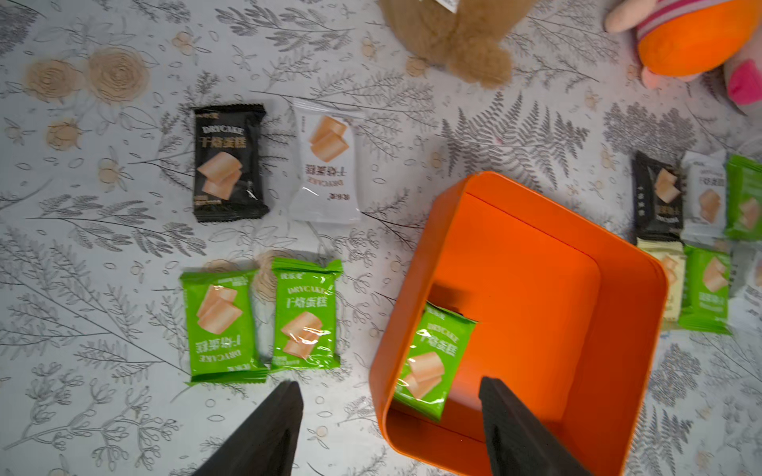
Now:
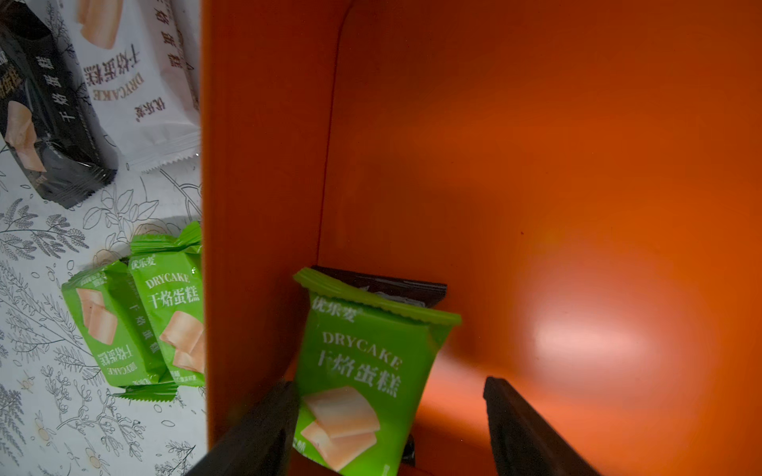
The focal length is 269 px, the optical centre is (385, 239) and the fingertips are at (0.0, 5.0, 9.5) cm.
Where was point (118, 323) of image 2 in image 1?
[240, 317]
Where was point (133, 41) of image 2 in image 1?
[345, 166]
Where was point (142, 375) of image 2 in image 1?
[244, 361]
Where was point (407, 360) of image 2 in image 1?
[460, 339]
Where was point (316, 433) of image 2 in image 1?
[410, 380]
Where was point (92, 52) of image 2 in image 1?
[313, 158]
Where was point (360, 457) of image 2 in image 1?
[431, 391]
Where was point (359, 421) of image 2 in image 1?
[434, 370]
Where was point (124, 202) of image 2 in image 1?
[264, 232]
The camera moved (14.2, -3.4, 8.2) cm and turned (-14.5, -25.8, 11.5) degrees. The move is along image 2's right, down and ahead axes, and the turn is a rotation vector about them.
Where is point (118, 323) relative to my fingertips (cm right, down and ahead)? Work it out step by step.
In image 1: (240, 317)
Lens distortion: small
Corrected for the turn = (240, 317) rotated by (14.5, 25.8, -11.5) degrees = (385, 254)
Disparity in x = 385 − 118 = 267 px
Pixels from centre = 385 − 385 = 0 px
Depth = (focal length × move right − pixels from centre × move ahead) / disparity = (269 × 14.2 − 0 × 8.2) / 267 = (3819.8 − 0) / 267 = 3819.8 / 267 = 14.3 cm
Right of the camera ≈ -14.2 cm
Down from the camera ≈ 4.2 cm
Offset = (right, down, depth) − fingertips = (-14.2, 4.2, 14.3) − (0.0, 5.0, 9.5) = (-14.2, -0.8, 4.8) cm
Between the fingers? no
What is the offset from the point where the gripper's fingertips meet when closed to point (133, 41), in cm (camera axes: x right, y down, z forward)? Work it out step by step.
In image 1: (345, 166)
Lens distortion: small
Corrected for the turn = (345, 166) rotated by (14.5, 25.8, -11.5) degrees = (447, 80)
Disparity in x = 447 − 133 = 314 px
Pixels from centre = 447 − 385 = 62 px
Depth = (focal length × move right − pixels from centre × move ahead) / disparity = (269 × 14.2 − 62 × 8.2) / 314 = (3819.8 − 508.4) / 314 = 3311.4 / 314 = 10.5 cm
Right of the camera ≈ -9.9 cm
Down from the camera ≈ -7.3 cm
Offset = (right, down, depth) − fingertips = (-9.9, -7.3, 10.5) − (0.0, 5.0, 9.5) = (-9.9, -12.3, 1.0) cm
Between the fingers? no
